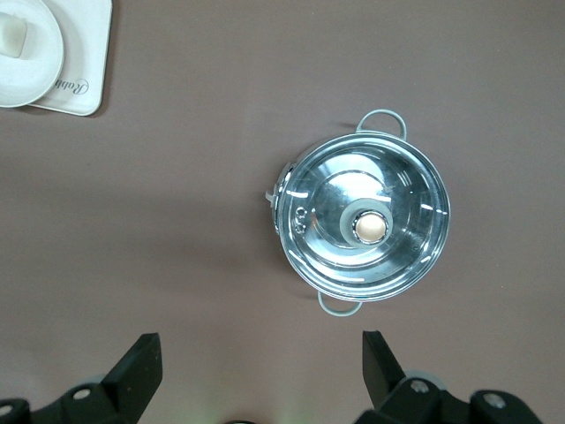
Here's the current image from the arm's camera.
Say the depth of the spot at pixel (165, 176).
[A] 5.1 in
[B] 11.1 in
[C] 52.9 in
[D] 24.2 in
D
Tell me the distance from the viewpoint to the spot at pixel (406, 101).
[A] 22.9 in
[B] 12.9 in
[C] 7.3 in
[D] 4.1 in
A
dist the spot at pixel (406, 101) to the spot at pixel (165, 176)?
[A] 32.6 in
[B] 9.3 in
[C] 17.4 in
C
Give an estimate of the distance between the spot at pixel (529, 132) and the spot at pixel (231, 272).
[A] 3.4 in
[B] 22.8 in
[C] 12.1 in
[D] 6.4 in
B
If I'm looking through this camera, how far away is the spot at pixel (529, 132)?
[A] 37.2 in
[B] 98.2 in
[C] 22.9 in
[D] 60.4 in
C
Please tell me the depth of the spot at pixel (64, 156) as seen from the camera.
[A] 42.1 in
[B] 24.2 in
B
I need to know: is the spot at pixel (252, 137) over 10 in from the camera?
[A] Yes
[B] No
A
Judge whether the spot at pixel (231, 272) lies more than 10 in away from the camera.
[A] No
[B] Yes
B
